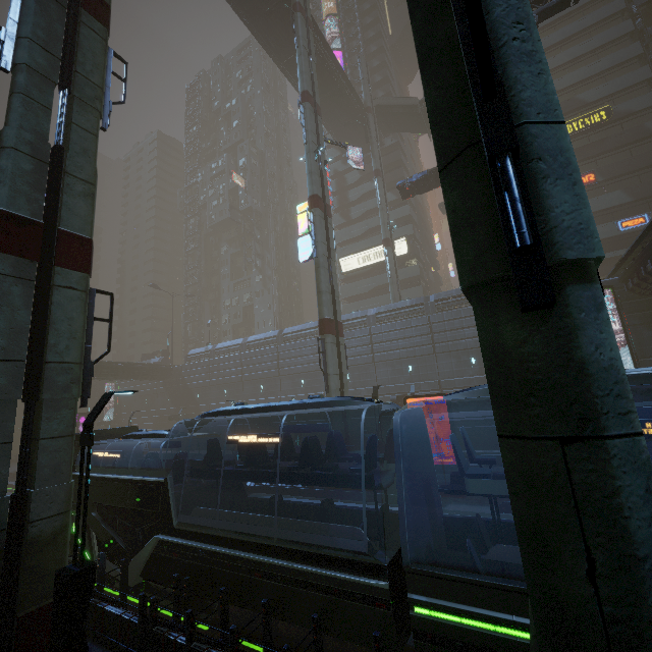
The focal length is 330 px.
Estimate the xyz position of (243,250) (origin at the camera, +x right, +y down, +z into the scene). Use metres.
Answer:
(-15.56, -14.40, 61.84)

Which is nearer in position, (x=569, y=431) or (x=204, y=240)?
(x=569, y=431)

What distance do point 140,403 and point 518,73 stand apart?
198ft

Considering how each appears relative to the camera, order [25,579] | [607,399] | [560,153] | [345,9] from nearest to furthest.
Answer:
[607,399] → [560,153] → [25,579] → [345,9]

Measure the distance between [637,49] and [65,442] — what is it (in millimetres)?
54932

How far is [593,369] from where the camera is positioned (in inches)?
66.7

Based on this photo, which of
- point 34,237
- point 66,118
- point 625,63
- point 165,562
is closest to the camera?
point 34,237

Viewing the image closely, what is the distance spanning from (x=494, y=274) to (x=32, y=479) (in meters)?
10.4

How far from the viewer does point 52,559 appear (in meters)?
7.48

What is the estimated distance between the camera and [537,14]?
59.6 feet

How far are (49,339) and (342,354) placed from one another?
1589 centimetres

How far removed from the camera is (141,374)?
44.4 m

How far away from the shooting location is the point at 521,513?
71.6 inches

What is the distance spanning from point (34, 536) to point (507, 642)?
956 centimetres

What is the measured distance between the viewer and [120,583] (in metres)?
8.82

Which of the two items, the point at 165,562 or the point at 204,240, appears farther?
the point at 204,240

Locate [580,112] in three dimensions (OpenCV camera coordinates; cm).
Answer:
(2729, -2291, 3500)

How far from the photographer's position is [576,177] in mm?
1906

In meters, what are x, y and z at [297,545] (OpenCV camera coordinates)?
(-0.61, 4.74, 7.04)

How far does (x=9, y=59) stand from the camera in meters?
8.87

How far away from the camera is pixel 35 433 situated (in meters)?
7.88

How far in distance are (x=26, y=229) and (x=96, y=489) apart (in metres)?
8.56

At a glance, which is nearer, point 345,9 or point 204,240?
point 345,9
